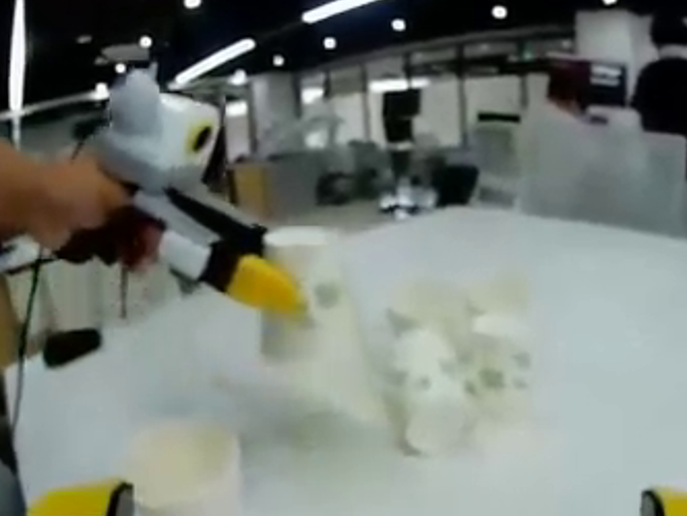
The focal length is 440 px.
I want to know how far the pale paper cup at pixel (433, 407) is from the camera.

31.7 cm.

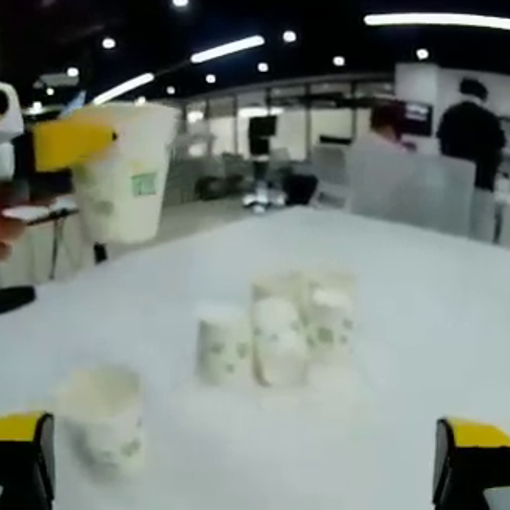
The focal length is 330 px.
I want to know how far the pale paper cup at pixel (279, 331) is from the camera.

34.5 cm.

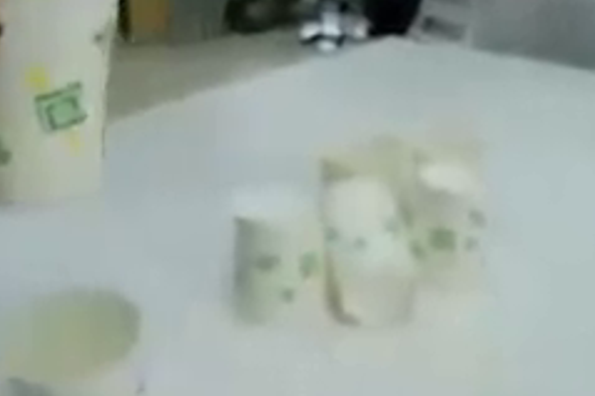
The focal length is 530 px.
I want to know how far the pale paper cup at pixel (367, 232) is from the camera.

33.8 cm.

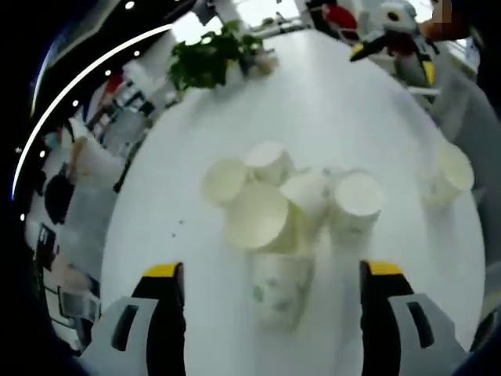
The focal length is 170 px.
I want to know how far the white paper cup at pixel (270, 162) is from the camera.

19.7 cm.

